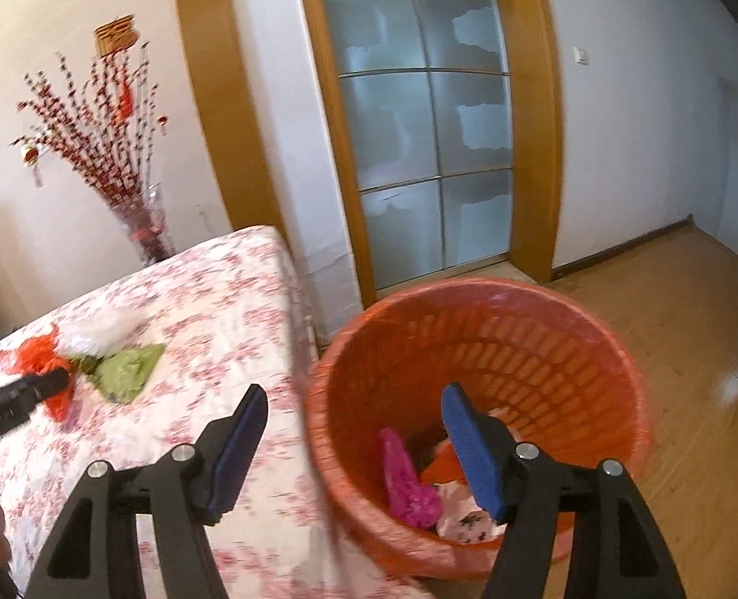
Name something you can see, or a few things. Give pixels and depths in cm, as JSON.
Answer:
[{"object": "basket", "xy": [513, 335], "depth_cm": 33.0}]

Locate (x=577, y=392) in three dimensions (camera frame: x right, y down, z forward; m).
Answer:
(0.218, 0.094, 0.270)

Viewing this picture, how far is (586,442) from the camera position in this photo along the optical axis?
0.235m

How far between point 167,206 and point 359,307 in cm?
78.2

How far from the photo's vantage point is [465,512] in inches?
11.17

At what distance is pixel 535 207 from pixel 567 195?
18.3cm

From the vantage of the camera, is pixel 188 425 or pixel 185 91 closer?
pixel 188 425

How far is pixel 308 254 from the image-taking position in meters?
1.050

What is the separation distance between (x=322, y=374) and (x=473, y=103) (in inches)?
57.46

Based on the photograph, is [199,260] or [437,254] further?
[437,254]

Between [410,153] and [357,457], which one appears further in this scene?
[410,153]

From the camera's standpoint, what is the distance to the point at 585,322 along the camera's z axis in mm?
251

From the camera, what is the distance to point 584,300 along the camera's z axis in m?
1.375

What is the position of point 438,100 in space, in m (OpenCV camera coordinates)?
(0.311, -0.866, 1.165)

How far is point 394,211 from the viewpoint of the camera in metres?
1.392

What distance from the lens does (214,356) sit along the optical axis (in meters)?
0.271

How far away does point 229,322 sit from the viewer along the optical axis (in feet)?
1.029

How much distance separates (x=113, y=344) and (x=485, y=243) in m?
1.693
